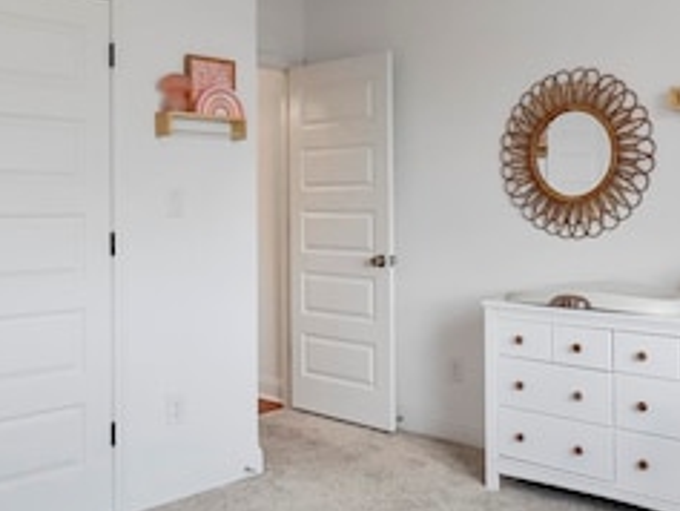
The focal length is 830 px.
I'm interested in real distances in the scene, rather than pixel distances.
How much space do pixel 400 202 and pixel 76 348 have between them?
1794mm

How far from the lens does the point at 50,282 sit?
2.99 meters

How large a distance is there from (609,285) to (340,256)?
1.51 metres

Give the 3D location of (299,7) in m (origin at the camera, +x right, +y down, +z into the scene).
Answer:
(-0.22, -1.41, 4.62)

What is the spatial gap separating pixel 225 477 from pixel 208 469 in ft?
0.32

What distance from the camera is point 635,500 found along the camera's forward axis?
9.88 ft

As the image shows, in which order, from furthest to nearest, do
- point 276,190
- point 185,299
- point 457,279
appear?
point 276,190 > point 457,279 > point 185,299

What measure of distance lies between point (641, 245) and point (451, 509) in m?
1.29

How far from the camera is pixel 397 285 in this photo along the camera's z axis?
423 centimetres

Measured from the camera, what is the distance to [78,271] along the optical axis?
3.06m

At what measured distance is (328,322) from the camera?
4504 mm

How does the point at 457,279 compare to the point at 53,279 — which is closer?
the point at 53,279

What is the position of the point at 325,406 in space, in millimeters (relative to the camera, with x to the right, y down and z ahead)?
(-68, 795, 4558)

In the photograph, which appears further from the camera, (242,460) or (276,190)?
(276,190)

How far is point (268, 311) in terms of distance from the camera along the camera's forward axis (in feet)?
16.8

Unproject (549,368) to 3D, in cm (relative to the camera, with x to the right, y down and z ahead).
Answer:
(81, 43, 320)

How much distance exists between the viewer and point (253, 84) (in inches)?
141

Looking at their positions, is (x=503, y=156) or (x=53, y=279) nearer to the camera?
(x=53, y=279)

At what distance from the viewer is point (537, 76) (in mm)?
3628

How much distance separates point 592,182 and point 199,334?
1756 millimetres

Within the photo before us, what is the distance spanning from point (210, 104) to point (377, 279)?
1359mm

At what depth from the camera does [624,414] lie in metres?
3.01

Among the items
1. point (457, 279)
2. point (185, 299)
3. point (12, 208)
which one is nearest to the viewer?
point (12, 208)
